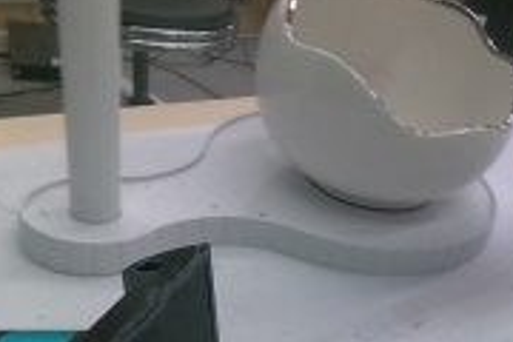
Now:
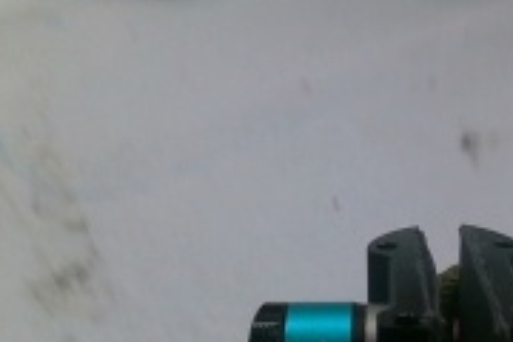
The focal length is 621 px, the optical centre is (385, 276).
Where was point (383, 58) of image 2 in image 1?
out of view
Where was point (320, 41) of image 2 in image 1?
[224, 335]
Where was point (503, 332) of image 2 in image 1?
on the gripper
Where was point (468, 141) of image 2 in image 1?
out of view
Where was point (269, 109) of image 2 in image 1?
out of view
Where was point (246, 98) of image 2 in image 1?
out of view
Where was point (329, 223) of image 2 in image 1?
out of view
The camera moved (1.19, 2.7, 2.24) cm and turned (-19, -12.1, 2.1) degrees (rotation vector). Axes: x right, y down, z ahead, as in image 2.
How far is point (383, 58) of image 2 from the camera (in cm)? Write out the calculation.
Match in image 1: out of view, so can't triangulate
Depth by eye ≈ 21.8 cm
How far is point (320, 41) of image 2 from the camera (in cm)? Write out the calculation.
Match in image 1: (224, 335)
Lens distortion: small
Without the rotation = (224, 335) rotated by (19, 12.1, -2.1) degrees = (356, 130)
Shift in y = 130 - 41 = 89 px
Pixels from centre = 130 - 276 = -146 px
Depth = (focal length * move down - pixels from centre * move ahead) / shift = (621 * 2.7 - (-146) * 2.24) / 89 = (1676.7 - (-327.04)) / 89 = 2003.74 / 89 = 22.5 cm
